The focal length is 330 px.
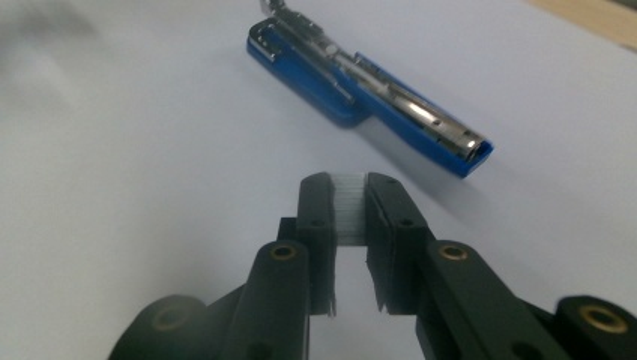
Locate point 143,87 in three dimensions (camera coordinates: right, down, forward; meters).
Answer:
(-0.143, -0.075, 0.266)

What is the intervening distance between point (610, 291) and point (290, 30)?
0.844ft

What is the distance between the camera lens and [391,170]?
0.701 feet

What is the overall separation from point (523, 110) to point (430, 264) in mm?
221

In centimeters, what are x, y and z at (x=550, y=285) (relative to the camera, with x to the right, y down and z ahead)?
(12.3, 5.6, 17.1)

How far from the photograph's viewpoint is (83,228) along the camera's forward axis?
201 mm

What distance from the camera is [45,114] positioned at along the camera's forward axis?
25.5cm

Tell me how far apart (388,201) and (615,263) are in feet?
0.563

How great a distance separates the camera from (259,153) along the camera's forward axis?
0.740 ft

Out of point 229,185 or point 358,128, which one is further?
point 358,128

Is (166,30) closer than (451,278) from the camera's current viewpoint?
No

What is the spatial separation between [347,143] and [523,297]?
0.445ft

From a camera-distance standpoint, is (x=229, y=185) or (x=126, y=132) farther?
(x=126, y=132)

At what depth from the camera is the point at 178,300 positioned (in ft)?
0.203

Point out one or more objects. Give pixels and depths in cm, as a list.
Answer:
- white counter (120, 186): 21.6 cm

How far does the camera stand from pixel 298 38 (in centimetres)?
24.6

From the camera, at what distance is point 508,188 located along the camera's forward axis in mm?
203

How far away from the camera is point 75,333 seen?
0.169 metres
